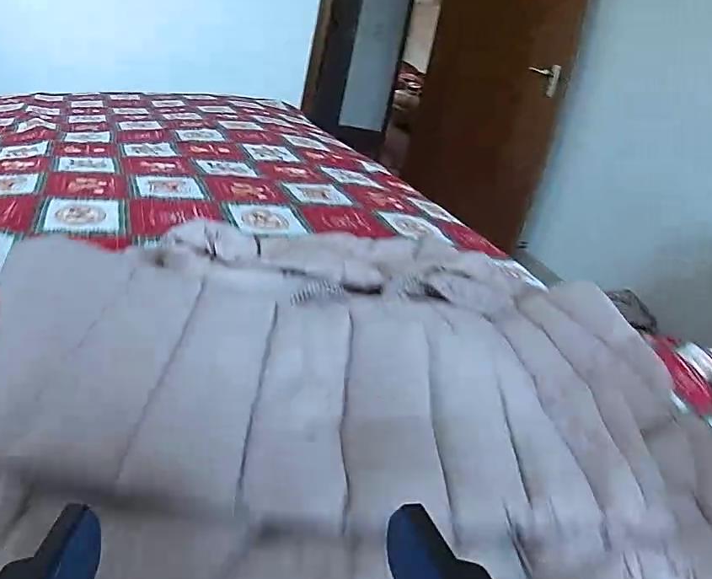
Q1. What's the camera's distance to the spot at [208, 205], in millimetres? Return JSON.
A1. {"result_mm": 540}

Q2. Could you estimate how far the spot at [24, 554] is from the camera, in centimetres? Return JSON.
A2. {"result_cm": 13.5}

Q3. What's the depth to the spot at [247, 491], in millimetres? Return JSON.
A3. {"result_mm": 187}

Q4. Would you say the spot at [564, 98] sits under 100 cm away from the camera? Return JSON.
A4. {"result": false}

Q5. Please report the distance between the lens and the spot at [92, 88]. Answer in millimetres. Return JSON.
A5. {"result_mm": 1817}

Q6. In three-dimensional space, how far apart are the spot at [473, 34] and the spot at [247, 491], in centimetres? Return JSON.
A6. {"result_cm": 266.8}

